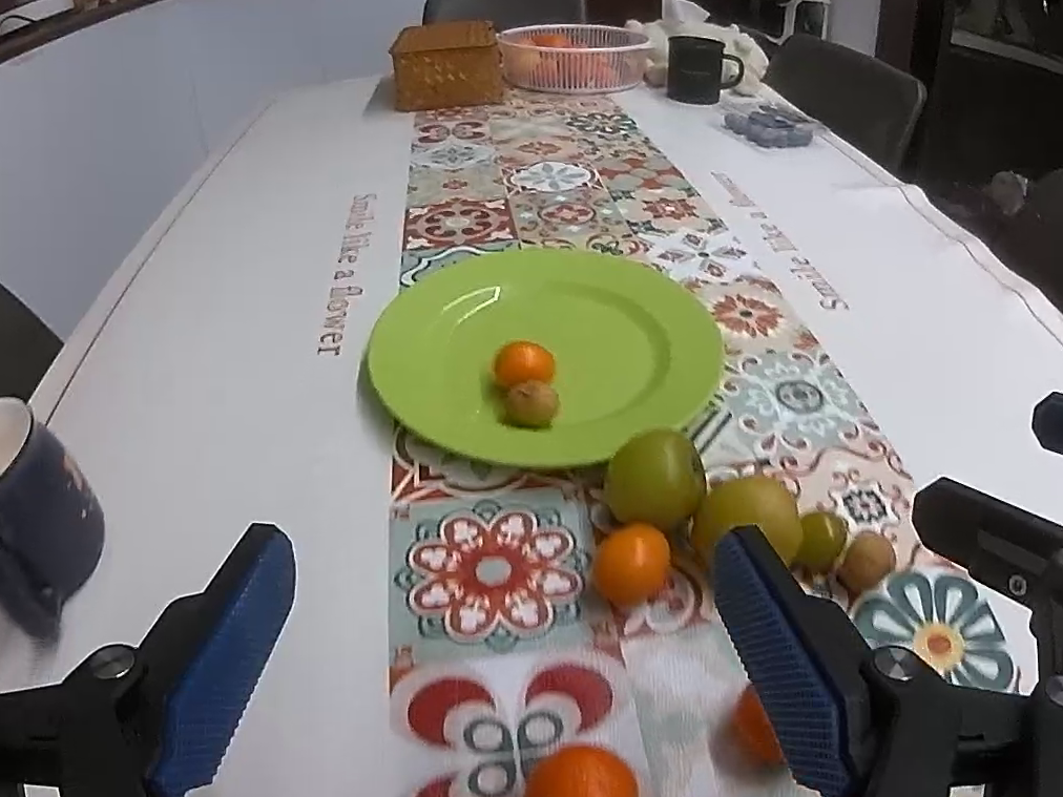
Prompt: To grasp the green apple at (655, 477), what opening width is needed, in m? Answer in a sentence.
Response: The true width of the green apple at (655, 477) is 0.048 metres.

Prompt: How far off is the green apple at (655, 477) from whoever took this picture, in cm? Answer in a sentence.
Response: The range from the camera to the green apple at (655, 477) is 28.3 centimetres.

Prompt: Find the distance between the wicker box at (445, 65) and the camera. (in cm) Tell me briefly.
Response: The depth of the wicker box at (445, 65) is 86.6 centimetres.

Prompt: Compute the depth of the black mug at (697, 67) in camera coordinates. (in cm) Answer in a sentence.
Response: From where the picture was taken, the black mug at (697, 67) is about 87.0 centimetres away.

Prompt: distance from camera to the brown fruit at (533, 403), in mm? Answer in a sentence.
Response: In this image, the depth of the brown fruit at (533, 403) is roughly 353 millimetres.

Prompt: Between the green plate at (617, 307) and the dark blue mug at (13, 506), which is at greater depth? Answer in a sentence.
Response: In this photo, of the green plate at (617, 307) and the dark blue mug at (13, 506), the more distant one is the green plate.

